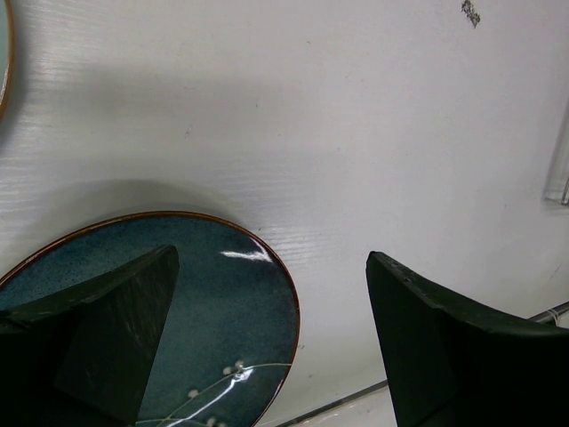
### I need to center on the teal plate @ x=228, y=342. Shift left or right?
Left.

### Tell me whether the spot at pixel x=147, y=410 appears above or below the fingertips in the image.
Below.

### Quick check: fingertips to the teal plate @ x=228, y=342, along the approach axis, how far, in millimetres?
12 mm.

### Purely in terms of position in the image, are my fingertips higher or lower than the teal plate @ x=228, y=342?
Higher.

